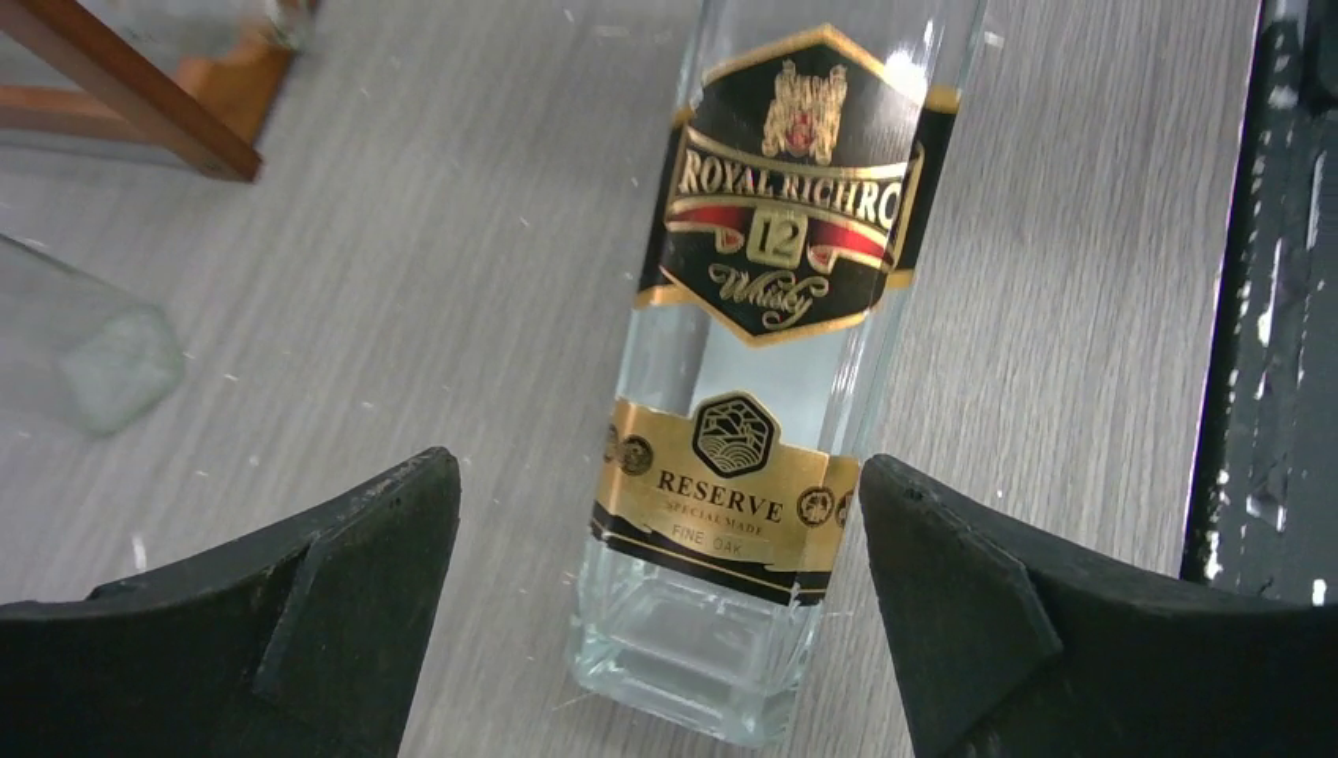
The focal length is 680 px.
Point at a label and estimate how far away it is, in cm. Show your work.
Pixel: (721, 504)
Opposite edges: (696, 575), (753, 398)
Apparent size = sqrt((753 - 696)^2 + (575 - 398)^2) = 186 px
Actual size: about 4.5 cm
Distance = focal length * actual size / apparent size = 680 * 4.5 / 186 = 16.5 cm
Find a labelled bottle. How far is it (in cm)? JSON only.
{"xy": [819, 86], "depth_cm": 15.3}
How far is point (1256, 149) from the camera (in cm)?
25.6
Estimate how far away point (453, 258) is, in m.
0.300
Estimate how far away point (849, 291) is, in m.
0.158
